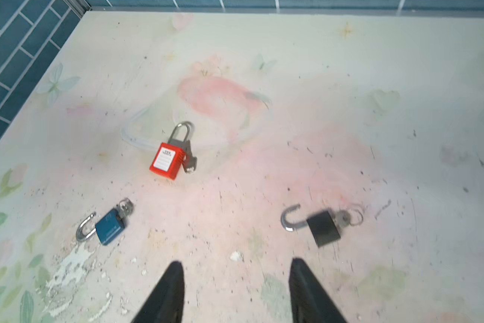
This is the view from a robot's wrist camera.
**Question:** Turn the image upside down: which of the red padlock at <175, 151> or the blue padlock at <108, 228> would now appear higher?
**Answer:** The blue padlock.

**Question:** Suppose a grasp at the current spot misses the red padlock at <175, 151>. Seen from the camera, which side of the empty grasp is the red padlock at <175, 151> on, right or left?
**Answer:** Left.

